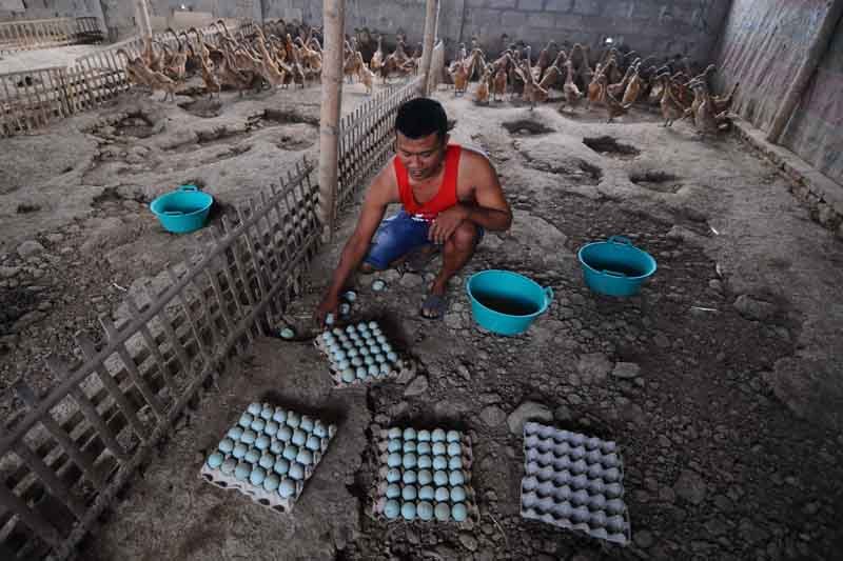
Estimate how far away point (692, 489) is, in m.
2.283
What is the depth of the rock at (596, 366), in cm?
294.5
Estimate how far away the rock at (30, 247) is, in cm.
395.5
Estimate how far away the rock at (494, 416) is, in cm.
262.5
